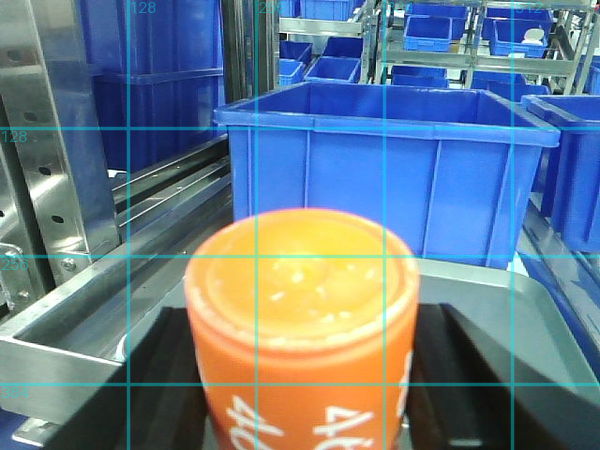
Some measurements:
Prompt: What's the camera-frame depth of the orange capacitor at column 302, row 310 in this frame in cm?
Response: Looks like 8.2 centimetres.

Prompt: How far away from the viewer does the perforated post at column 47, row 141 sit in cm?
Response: 41.0 centimetres, roughly.

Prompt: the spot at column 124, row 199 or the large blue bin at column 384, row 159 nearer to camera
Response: The large blue bin at column 384, row 159 is nearer the lens.

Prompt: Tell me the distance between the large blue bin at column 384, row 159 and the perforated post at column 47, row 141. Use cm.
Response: That's roughly 32.3 centimetres.

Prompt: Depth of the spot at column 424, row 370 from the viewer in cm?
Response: I'd estimate 10.2 centimetres.

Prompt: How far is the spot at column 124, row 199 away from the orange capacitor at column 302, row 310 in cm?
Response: It comes to 64.8 centimetres.

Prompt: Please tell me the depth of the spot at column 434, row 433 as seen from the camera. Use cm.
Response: Roughly 9.2 centimetres.

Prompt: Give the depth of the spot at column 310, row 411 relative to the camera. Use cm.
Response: Close to 8.1 centimetres.

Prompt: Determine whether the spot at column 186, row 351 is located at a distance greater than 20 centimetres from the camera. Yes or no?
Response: No

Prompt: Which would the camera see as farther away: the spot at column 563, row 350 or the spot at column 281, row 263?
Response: The spot at column 563, row 350, it's more distant.

